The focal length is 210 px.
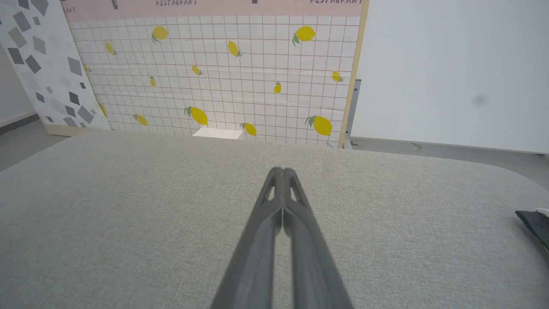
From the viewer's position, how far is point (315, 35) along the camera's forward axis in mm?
763

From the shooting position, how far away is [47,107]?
1201 millimetres

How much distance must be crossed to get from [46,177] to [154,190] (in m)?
0.228

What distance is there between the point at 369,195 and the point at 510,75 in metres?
1.086

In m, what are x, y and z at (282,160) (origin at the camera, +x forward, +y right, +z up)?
(0.390, 0.014, -0.012)

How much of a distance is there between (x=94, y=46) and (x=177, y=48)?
437 mm

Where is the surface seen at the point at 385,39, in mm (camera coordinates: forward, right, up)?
(874, 463, 482)

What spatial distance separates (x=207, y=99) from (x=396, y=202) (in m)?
0.892

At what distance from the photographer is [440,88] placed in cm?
92.6

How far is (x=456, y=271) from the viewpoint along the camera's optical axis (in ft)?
0.692

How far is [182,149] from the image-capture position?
1.422 feet

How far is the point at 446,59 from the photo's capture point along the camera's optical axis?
0.866 meters

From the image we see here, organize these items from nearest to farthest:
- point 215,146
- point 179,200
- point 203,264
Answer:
point 203,264, point 179,200, point 215,146

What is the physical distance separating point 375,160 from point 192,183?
332 mm

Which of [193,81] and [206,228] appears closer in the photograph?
[206,228]

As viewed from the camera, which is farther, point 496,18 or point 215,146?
point 496,18

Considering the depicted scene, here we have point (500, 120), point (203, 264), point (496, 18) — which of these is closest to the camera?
point (203, 264)

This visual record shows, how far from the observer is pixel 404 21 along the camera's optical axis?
32.63 inches

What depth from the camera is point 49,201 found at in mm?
301

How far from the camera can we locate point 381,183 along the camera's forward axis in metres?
0.337

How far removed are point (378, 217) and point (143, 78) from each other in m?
1.127

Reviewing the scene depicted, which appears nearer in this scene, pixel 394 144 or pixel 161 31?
pixel 161 31

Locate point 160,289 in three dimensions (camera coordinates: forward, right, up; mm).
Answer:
(202, -111, -131)
